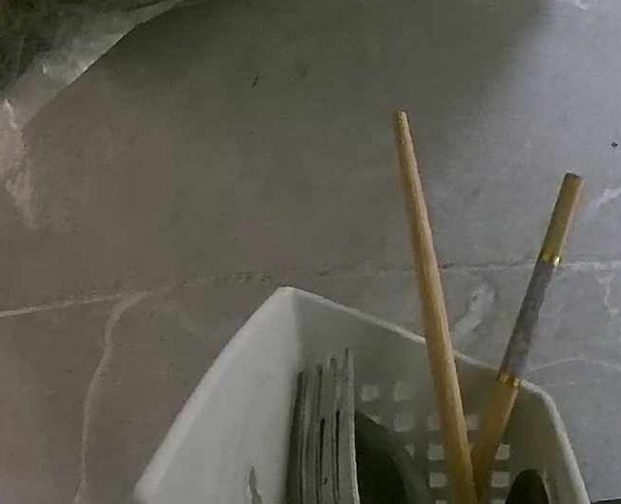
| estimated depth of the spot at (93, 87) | 325 millimetres. |
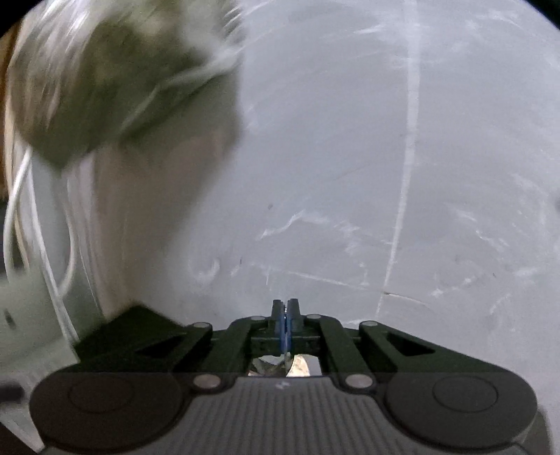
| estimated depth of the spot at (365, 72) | 162 millimetres. |
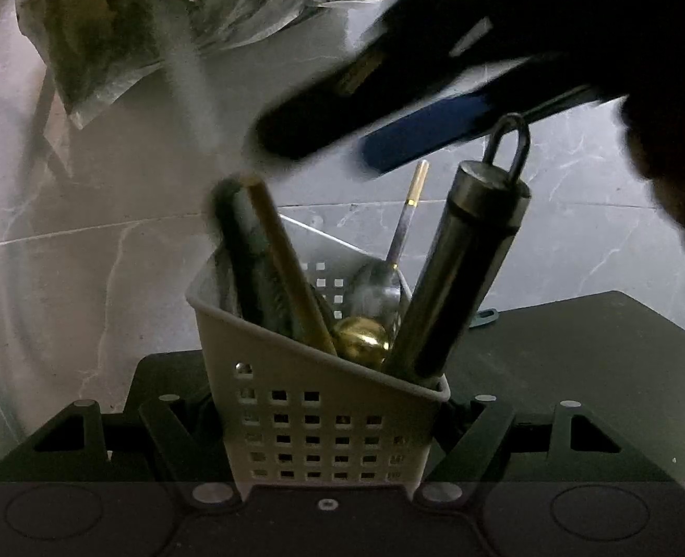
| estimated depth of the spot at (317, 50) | 304 millimetres. |
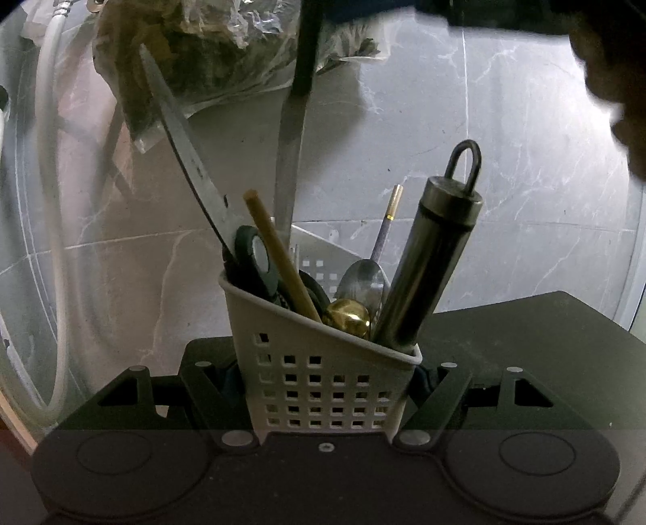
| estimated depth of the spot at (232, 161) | 295 millimetres. |
